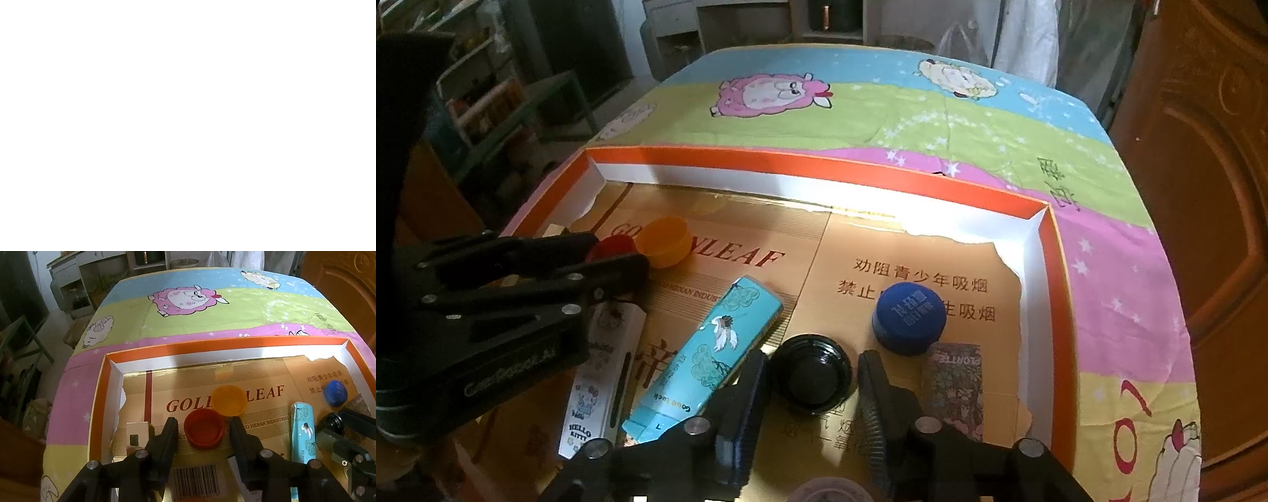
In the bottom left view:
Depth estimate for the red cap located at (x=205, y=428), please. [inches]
4.8 in
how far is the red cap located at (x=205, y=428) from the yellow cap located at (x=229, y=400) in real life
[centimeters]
3.0 cm
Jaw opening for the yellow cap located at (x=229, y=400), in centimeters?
3.0 cm
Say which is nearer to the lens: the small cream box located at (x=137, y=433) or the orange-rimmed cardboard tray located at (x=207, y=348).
The small cream box
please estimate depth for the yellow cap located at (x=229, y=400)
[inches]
5.3 in
